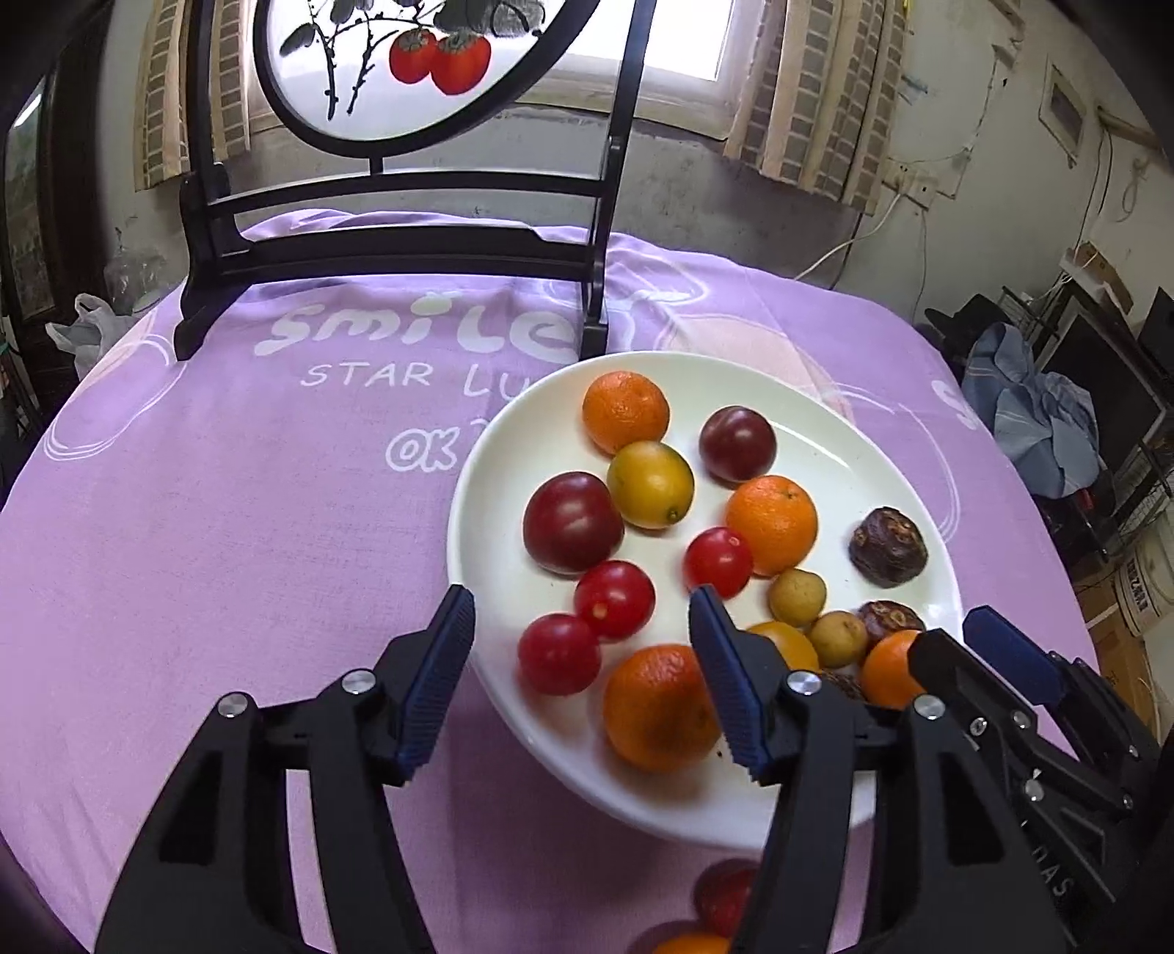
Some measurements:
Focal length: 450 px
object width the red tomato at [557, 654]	0.027 m
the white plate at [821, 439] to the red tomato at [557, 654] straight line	0.211 m
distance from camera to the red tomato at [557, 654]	0.133 m
